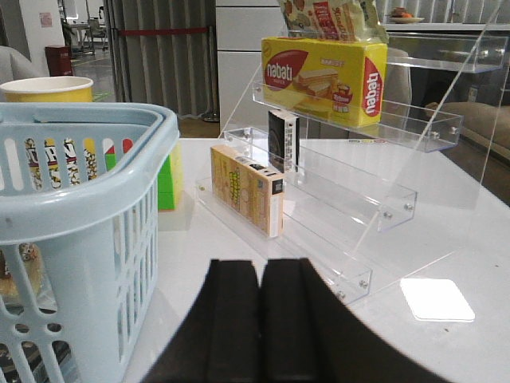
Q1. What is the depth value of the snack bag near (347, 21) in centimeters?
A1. 48.2

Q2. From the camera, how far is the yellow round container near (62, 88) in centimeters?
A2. 52.1

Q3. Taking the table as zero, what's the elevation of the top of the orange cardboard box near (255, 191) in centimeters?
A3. 8.8

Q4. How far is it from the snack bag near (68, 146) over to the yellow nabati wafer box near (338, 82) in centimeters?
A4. 30.4

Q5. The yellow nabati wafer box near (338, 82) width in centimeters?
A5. 9.3

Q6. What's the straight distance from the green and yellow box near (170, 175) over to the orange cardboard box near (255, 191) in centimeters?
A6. 13.6

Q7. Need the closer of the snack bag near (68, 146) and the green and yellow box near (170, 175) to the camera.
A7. snack bag

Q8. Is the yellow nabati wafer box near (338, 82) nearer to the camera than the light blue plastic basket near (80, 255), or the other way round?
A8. light blue plastic basket

